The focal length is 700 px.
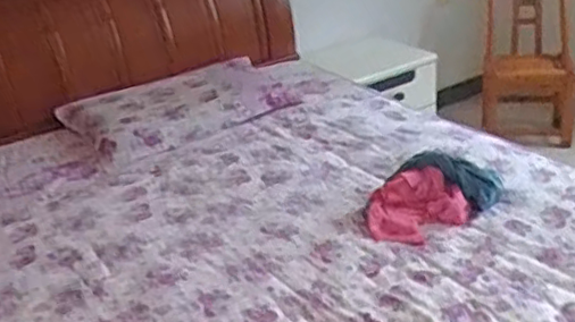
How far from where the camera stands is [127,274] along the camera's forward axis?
165.0cm

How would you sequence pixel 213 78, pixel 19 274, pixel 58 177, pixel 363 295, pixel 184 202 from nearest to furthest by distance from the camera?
pixel 363 295 → pixel 19 274 → pixel 184 202 → pixel 58 177 → pixel 213 78

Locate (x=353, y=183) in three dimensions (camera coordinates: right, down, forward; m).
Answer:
(0.192, 0.064, 2.011)

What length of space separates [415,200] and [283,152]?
0.645m

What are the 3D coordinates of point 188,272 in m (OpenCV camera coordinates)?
(-0.232, 0.262, 1.643)

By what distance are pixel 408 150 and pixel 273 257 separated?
75.0 cm

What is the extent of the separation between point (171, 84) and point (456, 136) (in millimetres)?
1059

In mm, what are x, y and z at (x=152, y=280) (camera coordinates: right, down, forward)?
(-309, 276, 1620)

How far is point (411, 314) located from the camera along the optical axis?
139.9 centimetres

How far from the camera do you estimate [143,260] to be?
1.701 m

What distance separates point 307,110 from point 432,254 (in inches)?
41.09

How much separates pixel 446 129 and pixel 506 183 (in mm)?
455

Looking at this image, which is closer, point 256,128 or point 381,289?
point 381,289

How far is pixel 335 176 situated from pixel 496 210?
481mm

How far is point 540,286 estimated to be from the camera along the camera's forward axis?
4.814 feet

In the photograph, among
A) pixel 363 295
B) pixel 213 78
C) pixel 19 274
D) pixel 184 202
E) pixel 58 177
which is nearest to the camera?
pixel 363 295

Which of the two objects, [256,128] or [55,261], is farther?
[256,128]

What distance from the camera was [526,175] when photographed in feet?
6.369

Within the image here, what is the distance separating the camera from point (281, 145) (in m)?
2.324

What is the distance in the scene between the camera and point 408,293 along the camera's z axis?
58.51 inches

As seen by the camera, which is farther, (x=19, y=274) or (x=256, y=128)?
(x=256, y=128)

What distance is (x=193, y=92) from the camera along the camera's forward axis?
2.629m

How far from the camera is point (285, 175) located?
2.113m
